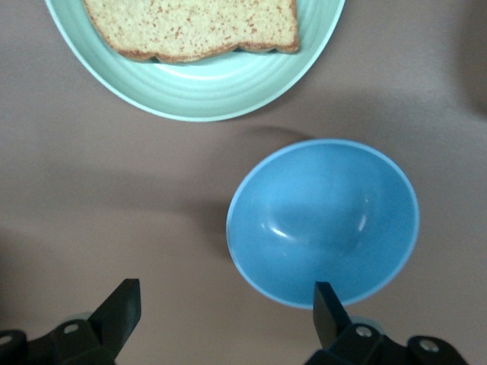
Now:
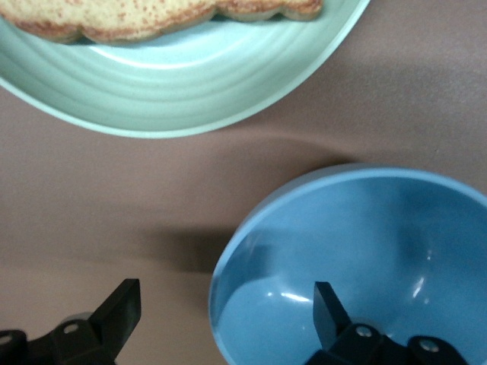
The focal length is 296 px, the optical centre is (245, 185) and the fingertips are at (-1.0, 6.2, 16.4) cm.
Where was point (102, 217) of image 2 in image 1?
[149, 180]
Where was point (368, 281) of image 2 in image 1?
[330, 221]
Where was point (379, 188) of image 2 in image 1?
[326, 151]
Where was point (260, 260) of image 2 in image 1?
[255, 205]
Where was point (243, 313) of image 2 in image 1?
[248, 243]
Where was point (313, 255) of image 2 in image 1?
[291, 200]
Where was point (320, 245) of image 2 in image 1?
[295, 193]
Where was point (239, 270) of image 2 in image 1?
[243, 211]
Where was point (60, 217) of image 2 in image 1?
[120, 179]
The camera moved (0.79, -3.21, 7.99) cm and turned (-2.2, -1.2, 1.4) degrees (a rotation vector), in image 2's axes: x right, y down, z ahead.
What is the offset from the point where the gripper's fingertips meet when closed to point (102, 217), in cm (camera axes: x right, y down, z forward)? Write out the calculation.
Match in image 1: (149, 180)
Lens distortion: small
Corrected for the turn = (149, 180) rotated by (2.2, 1.2, -1.4) degrees = (155, 171)
Parallax in x = 155 - 102 = 53 px
Pixels from centre = 155 - 245 = -90 px
Depth = (focal length · move right - pixels from centre · move ahead) / parallax = (296 · 0.79 - (-90) · 7.99) / 53 = (233.84 - (-719.1)) / 53 = 952.94 / 53 = 18.0 cm
Right of the camera = (x - centre x) · depth / focal length = (102 - 245) · 18.0 / 296 = -8.7 cm
Down from the camera = (y - centre y) · depth / focal length = (217 - 185) · 18.0 / 296 = 1.9 cm
Offset = (right, down, depth) - fingertips = (-8.7, 1.9, 18.0) - (-1.0, 6.2, 16.4) = (-7.7, -4.3, 1.6) cm
If I closed now, would that point be between the fingertips? no
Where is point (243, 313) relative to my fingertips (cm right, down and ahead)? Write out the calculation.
Match in image 1: (248, 243)
Lens distortion: small
Corrected for the turn = (248, 243) rotated by (2.2, 1.2, -1.4) degrees = (255, 231)
Parallax in y = 231 - 313 = -82 px
Pixels from centre = 231 - 185 = 46 px
Depth = (focal length · move down - pixels from centre · move ahead) / parallax = (296 · (-3.21) - 46 · 7.99) / (-82) = (-950.16 - 367.54) / (-82) = -1317.7 / (-82) = 16.1 cm
Right of the camera = (x - centre x) · depth / focal length = (243 - 245) · 16.1 / 296 = -0.1 cm
Down from the camera = (y - centre y) · depth / focal length = (313 - 185) · 16.1 / 296 = 7.0 cm
Offset = (right, down, depth) - fingertips = (-0.1, 7.0, 16.1) - (-1.0, 6.2, 16.4) = (0.9, 0.8, -0.3) cm
If I closed now, would that point be between the fingertips? yes
